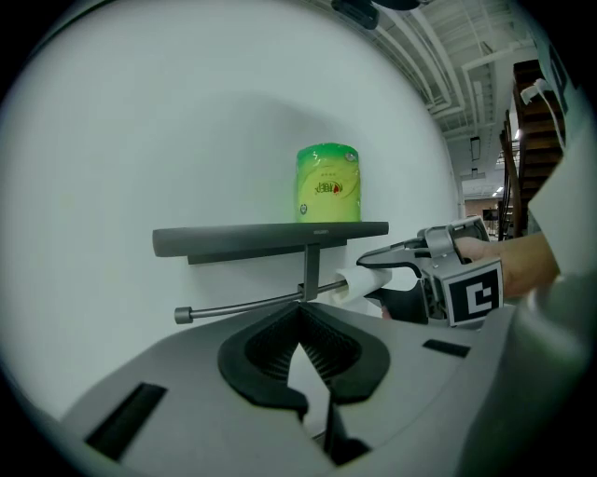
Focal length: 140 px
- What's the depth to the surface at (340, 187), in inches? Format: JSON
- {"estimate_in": 6.2}
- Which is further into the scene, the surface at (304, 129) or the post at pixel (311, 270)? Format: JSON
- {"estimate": "surface at (304, 129)"}
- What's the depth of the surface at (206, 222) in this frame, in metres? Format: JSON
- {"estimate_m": 0.163}
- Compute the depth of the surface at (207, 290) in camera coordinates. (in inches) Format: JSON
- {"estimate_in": 6.6}
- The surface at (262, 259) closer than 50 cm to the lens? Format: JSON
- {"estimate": true}
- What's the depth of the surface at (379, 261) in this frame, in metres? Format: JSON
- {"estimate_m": 0.184}
